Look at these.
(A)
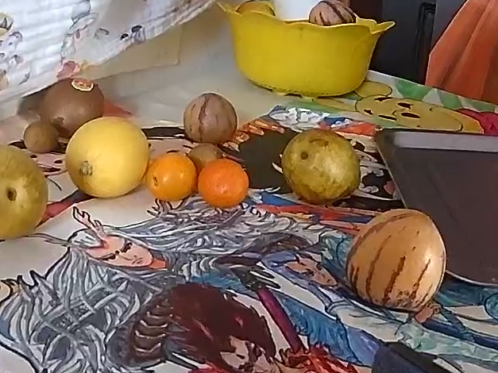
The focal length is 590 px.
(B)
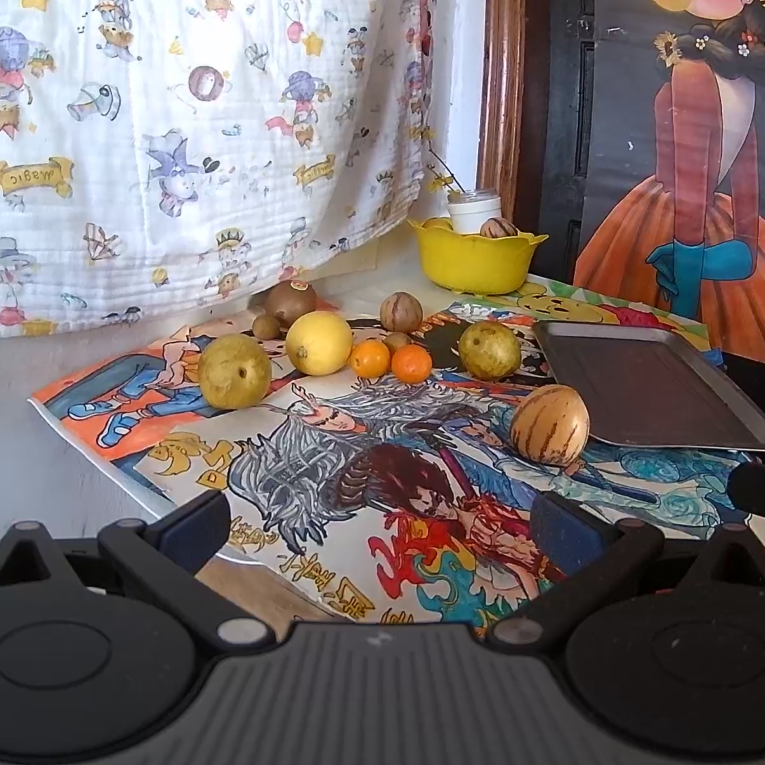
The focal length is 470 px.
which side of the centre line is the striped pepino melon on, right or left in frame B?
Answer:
Right.
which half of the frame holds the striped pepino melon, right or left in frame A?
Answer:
Right.
